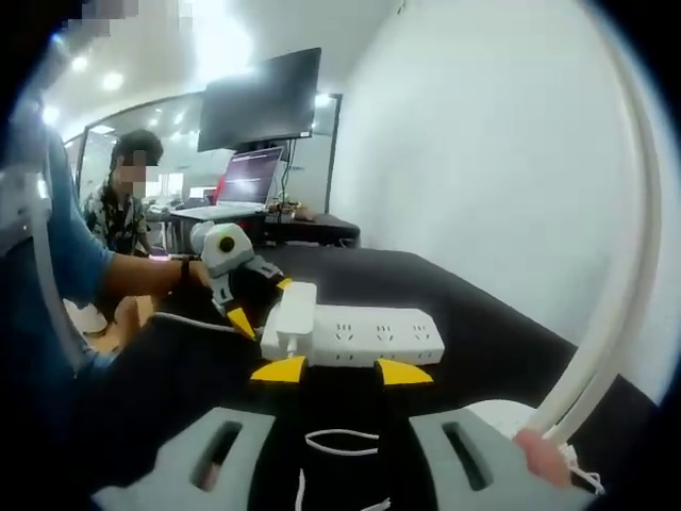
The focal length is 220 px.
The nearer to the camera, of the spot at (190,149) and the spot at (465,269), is the spot at (465,269).
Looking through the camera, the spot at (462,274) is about 584 mm away.
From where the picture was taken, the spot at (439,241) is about 696 mm away.
